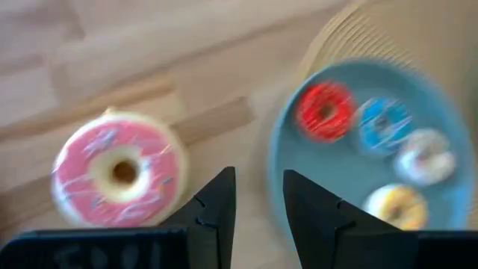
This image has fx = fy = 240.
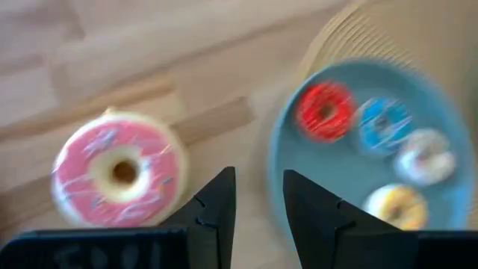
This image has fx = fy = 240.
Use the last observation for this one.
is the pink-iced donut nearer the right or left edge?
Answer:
left
